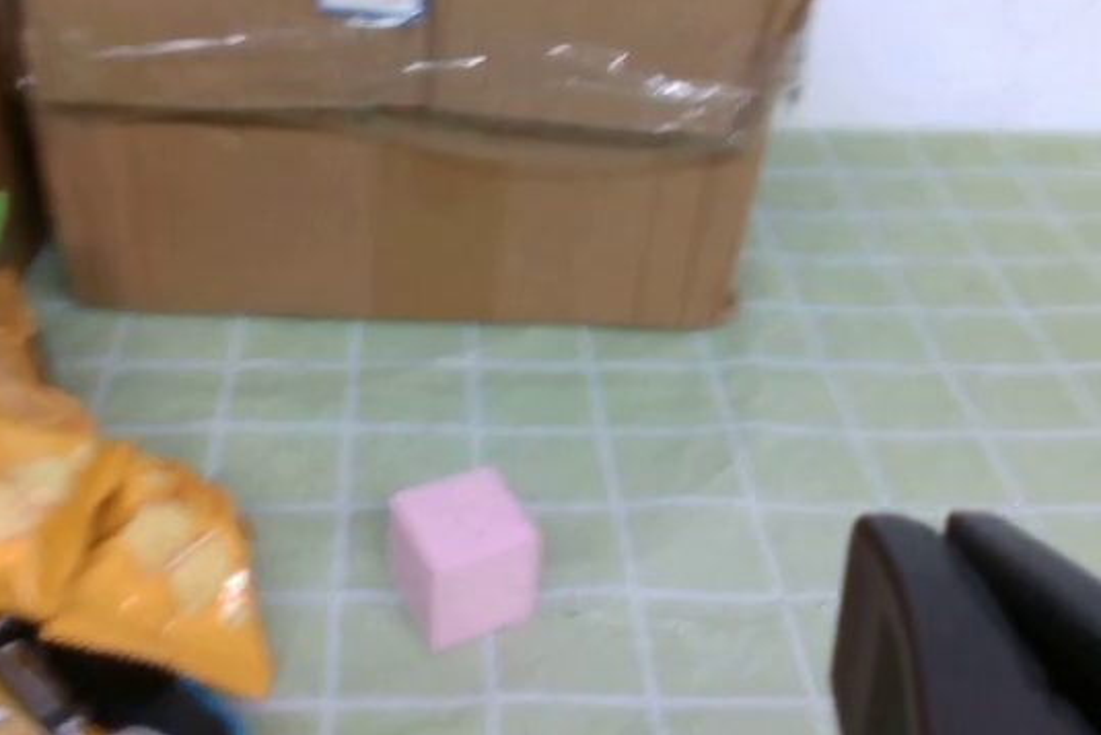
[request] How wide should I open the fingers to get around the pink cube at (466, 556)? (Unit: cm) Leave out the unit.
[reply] 4.7
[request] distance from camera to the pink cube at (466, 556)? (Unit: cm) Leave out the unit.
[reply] 36.7
